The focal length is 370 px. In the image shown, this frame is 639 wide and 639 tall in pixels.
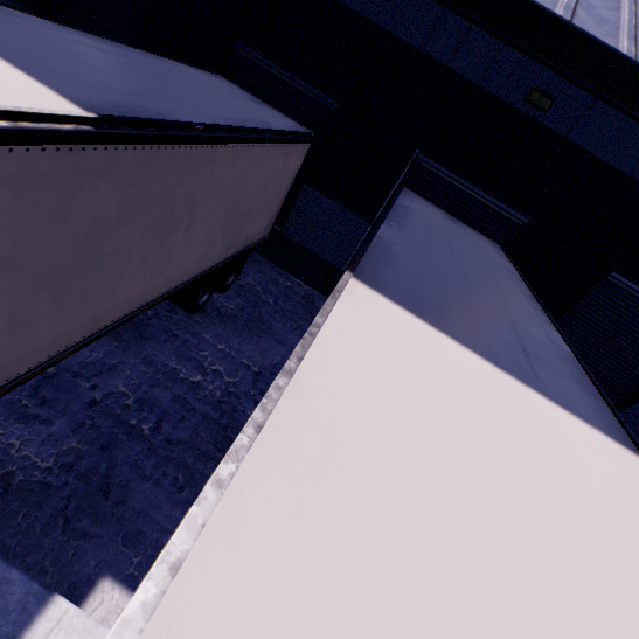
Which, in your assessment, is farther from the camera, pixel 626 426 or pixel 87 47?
pixel 87 47

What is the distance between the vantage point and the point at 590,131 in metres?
7.42

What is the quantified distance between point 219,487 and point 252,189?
6.60 metres

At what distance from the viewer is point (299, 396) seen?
5.15 feet

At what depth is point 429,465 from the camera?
1.64 meters

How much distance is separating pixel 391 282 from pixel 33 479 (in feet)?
15.9

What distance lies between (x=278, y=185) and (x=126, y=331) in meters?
4.38

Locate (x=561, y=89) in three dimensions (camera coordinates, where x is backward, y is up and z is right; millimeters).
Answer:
(-7240, 4345, 4554)

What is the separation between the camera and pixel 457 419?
2040 millimetres

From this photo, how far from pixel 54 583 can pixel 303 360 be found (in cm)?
428

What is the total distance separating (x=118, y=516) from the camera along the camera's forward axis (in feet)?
15.0

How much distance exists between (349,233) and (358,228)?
0.25 meters

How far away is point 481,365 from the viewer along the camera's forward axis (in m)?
2.79

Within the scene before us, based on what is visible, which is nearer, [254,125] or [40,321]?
[40,321]

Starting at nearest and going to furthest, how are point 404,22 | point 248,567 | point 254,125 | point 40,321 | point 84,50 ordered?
1. point 248,567
2. point 40,321
3. point 84,50
4. point 254,125
5. point 404,22

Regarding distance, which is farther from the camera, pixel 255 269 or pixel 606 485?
pixel 255 269

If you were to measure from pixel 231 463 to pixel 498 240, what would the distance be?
9354mm

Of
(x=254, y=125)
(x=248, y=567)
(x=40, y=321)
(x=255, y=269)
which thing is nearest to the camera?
(x=248, y=567)

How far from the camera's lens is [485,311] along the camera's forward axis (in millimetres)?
3957

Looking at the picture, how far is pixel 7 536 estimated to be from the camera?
392 cm

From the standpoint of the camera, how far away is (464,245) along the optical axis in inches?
255

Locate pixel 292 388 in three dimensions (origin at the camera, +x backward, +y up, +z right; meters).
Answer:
(-1.59, -0.29, -0.12)

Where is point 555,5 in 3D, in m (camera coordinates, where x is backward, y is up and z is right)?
(-2.53, 2.08, 1.55)
